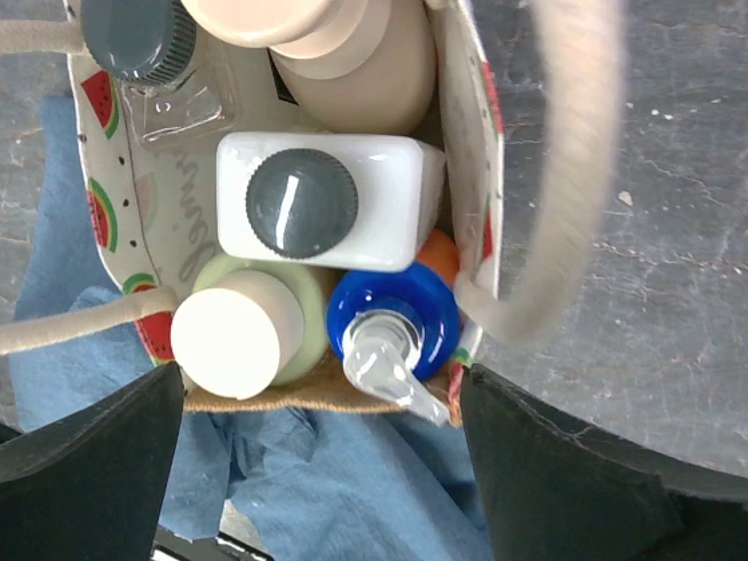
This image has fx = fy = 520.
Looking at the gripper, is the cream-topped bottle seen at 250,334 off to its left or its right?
left
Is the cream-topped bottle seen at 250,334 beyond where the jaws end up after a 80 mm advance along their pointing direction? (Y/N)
N
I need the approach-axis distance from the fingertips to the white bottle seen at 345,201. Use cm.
approx. 5 cm
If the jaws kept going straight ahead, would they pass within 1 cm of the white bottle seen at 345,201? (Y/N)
N
